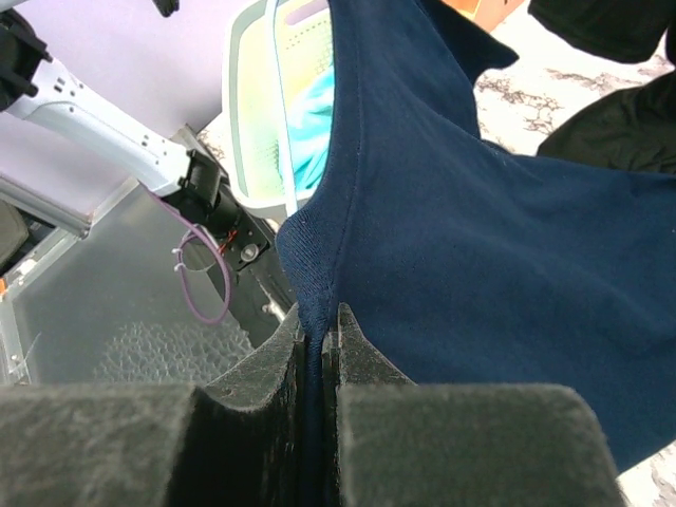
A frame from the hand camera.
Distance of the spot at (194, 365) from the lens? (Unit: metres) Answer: 0.618 m
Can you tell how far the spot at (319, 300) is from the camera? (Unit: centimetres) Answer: 12.6 cm
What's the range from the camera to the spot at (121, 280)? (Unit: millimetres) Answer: 748 mm
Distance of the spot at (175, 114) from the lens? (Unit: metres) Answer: 0.831 m
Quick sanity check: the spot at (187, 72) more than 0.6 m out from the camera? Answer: yes
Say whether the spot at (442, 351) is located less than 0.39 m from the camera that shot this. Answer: yes
